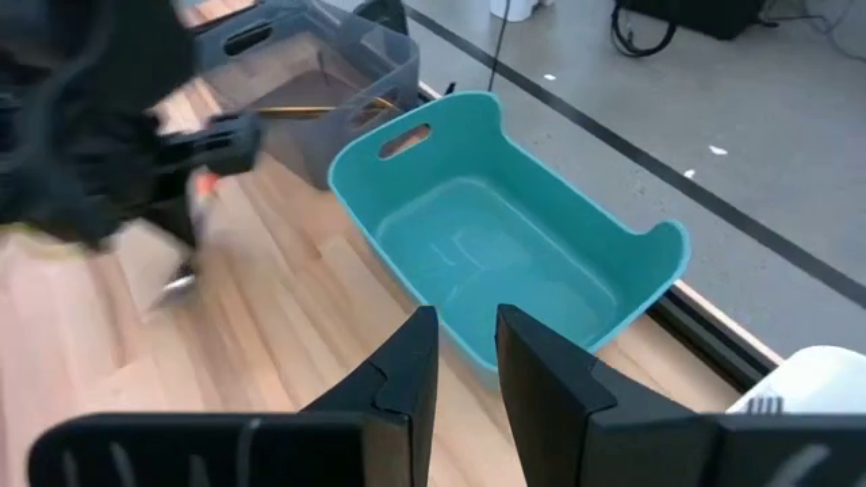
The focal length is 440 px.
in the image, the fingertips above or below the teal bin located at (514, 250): below
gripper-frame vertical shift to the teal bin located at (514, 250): down: 6.5 cm
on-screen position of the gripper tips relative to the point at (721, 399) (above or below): above
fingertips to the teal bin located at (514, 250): 23.1 cm
